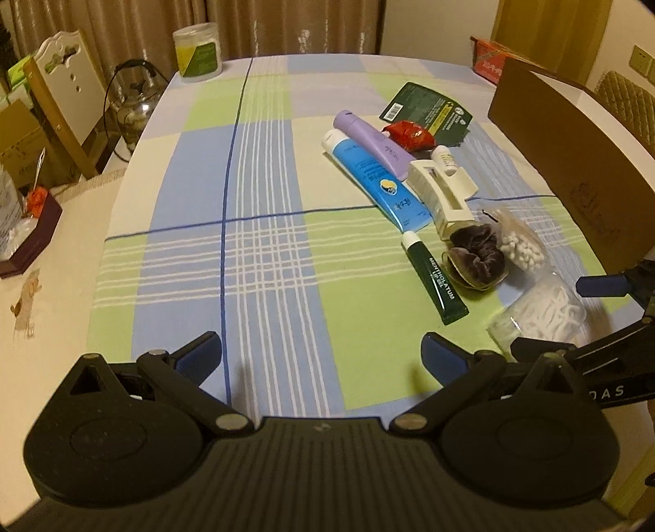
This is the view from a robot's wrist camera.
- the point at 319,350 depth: 20 centimetres.
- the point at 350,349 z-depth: 20 centimetres.
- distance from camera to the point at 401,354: 20 centimetres.
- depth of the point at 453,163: 29 centimetres.
